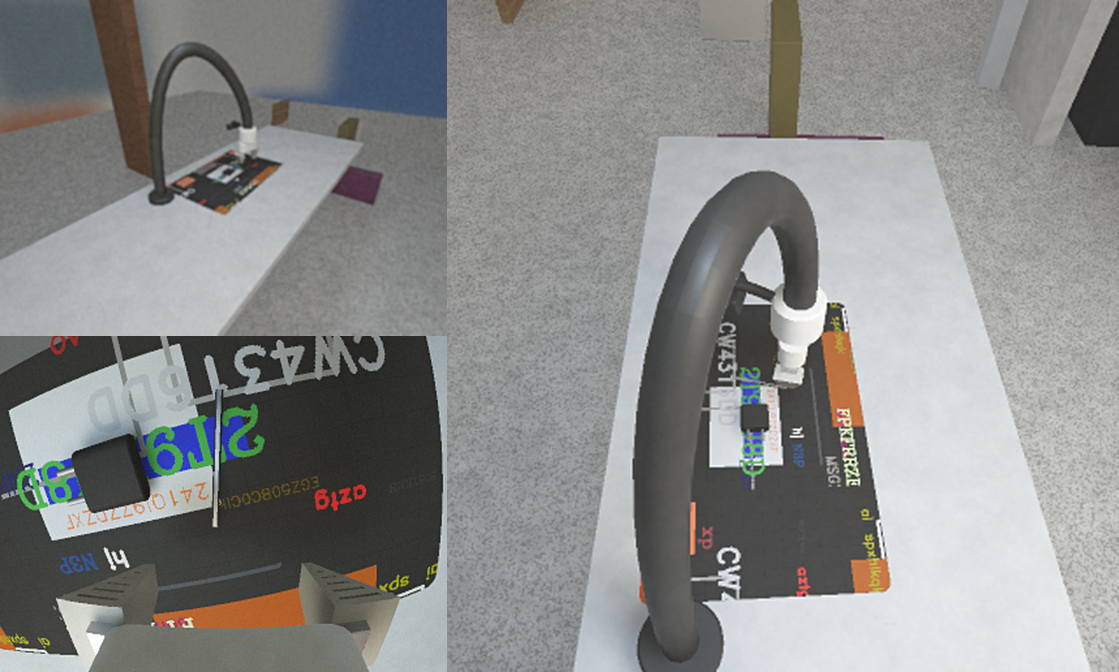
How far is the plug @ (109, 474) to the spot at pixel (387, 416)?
Taking depth into account, the plug @ (109, 474) and the spot at pixel (387, 416) are 6.5 in apart.
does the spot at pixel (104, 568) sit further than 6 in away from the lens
yes
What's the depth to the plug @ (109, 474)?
Along the camera's viewing axis, the plug @ (109, 474) is 6.0 in out.
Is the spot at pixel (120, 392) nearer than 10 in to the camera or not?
yes
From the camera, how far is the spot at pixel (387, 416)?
The camera is separated from the spot at pixel (387, 416) by 6.0 in.
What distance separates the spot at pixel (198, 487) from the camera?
The spot at pixel (198, 487) has a depth from the camera of 6.7 in.
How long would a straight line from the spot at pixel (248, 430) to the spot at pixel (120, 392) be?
Measured point to point, the spot at pixel (248, 430) and the spot at pixel (120, 392) are 3.0 in apart.
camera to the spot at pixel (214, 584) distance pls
From where the picture was taken, the spot at pixel (214, 584) is about 7.6 in away.
